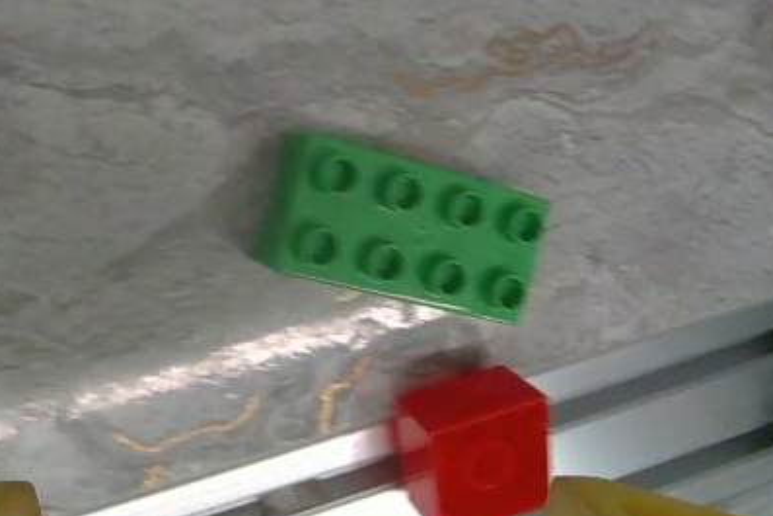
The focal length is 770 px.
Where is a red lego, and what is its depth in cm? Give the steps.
Position in the image: (470, 429)
Opposite edges: (404, 470), (546, 434)
Apparent size = sqrt((546 - 404)^2 + (470 - 434)^2) = 146 px
Actual size ≈ 3.5 cm
Depth = focal length * actual size / apparent size = 770 * 3.5 / 146 = 18.5 cm
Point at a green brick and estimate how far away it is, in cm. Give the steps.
Position in the image: (367, 219)
Opposite edges: (275, 196), (533, 263)
Apparent size = sqrt((533 - 275)^2 + (263 - 196)^2) = 267 px
Actual size ≈ 6.4 cm
Depth = focal length * actual size / apparent size = 770 * 6.4 / 267 = 18.5 cm
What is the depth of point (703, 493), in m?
0.230
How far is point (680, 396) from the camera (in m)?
0.225
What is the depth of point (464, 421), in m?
0.180
